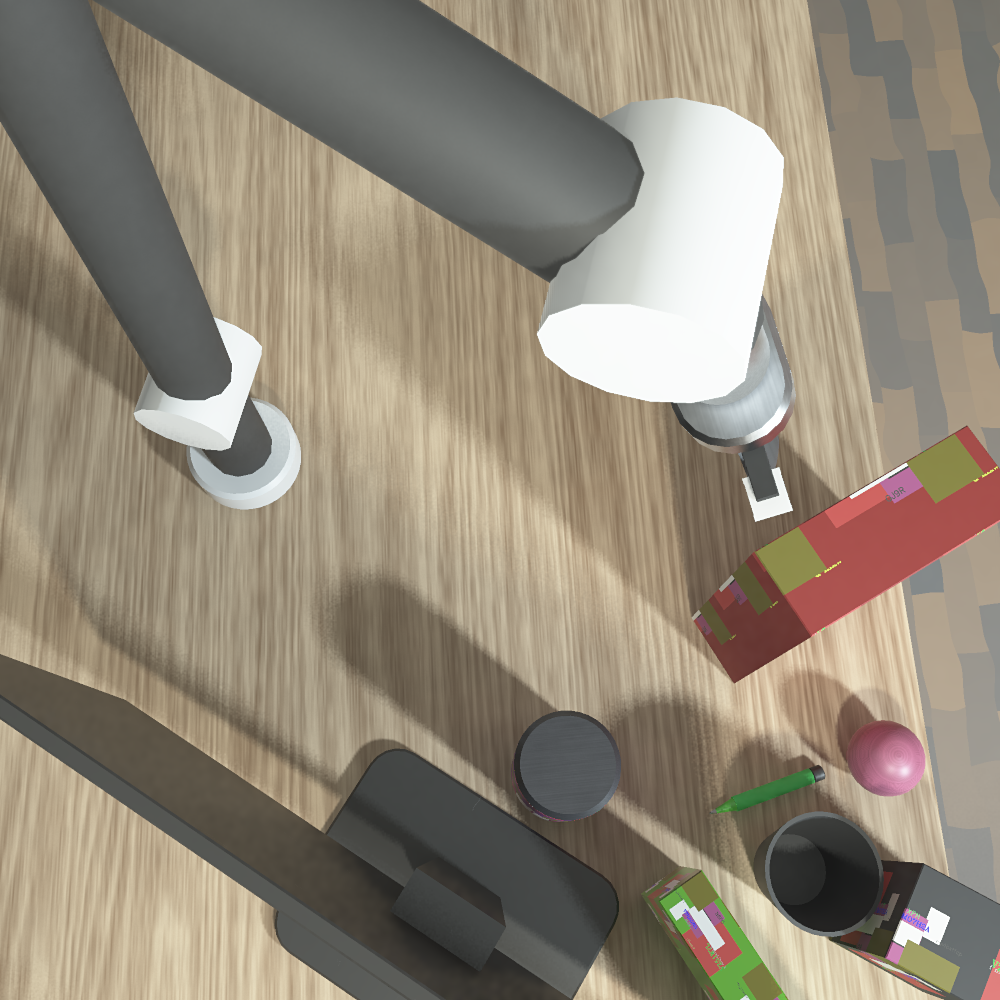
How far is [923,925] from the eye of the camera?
2.343 ft

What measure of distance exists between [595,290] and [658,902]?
0.55 meters

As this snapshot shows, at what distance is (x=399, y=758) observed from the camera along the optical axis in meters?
0.85

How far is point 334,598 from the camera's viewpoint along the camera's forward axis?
89.8 cm

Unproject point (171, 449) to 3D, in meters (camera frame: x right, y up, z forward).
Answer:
(-0.279, 0.043, 0.934)

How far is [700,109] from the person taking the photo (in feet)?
1.13

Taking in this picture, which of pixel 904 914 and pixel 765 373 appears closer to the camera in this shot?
pixel 765 373

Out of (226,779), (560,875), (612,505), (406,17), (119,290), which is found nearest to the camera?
(406,17)

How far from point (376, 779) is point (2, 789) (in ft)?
0.95

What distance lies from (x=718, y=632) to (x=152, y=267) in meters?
0.50

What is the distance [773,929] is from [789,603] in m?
0.30

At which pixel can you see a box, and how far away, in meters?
[851,553], 0.685 meters

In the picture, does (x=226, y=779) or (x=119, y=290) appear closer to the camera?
(x=119, y=290)

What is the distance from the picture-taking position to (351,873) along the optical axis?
0.64 metres

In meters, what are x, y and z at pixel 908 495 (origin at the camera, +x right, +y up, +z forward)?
(0.259, 0.003, 0.696)

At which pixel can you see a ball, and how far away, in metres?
[886, 758], 0.812 metres

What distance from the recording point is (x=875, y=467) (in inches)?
36.85

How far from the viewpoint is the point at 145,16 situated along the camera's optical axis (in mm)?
326

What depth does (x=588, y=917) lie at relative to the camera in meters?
0.82
